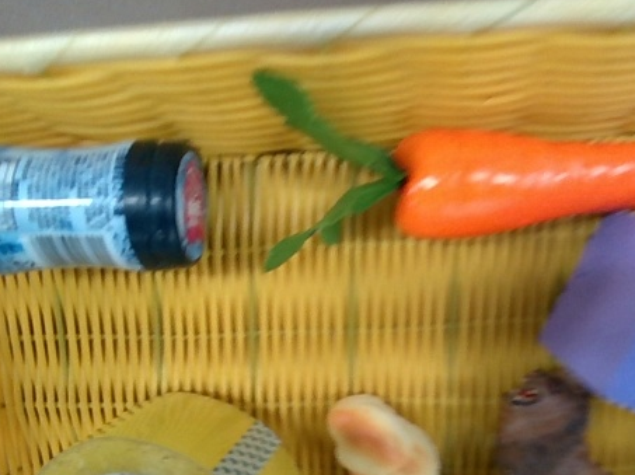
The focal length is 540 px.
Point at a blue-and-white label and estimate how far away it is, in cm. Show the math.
Pixel: (77, 205)
Edges: (42, 148), (46, 266)
Size in the image = √((46 - 42)² + (266 - 148)²) = 118 px
Actual size ≈ 4.2 cm
Depth = focal length × actual size / size in the image = 540 × 4.2 / 118 = 19.2 cm
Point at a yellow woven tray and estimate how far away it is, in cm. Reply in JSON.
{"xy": [307, 380], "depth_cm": 24.7}
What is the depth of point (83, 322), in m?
0.246
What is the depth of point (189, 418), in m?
0.224
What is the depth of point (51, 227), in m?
0.187
